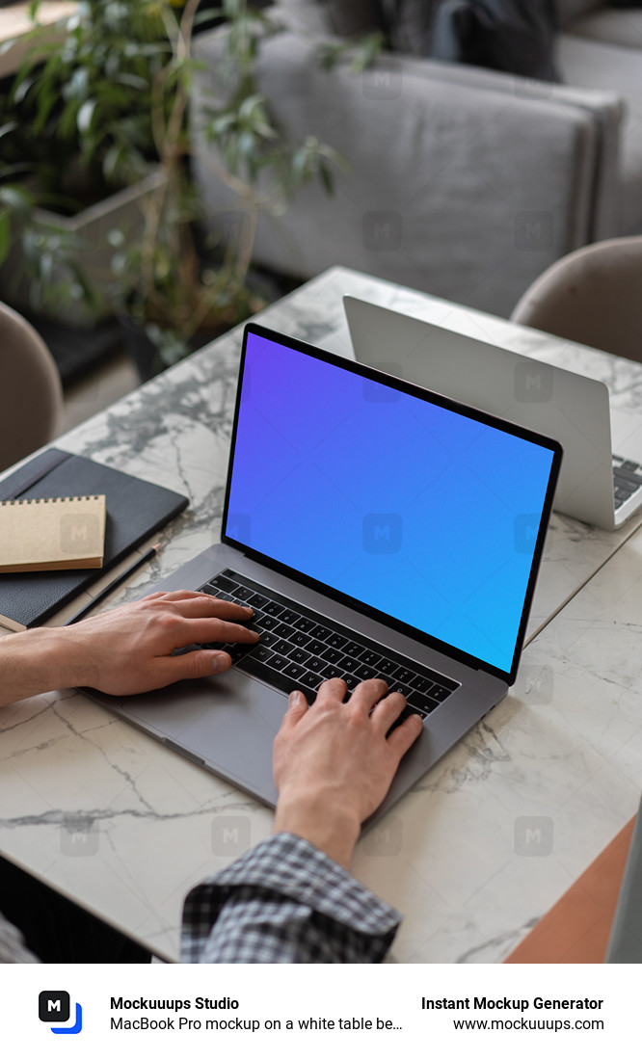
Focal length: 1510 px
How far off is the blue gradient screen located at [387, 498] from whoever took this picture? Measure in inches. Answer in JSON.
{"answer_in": 59.9}
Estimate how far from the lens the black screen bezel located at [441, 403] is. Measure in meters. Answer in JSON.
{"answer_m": 1.457}
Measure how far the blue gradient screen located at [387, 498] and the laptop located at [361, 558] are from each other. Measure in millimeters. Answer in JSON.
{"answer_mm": 72}
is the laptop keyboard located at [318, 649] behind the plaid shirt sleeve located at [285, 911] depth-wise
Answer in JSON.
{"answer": true}
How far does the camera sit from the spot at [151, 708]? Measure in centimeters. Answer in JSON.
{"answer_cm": 147.7}
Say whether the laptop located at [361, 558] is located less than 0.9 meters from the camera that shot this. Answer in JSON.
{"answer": false}
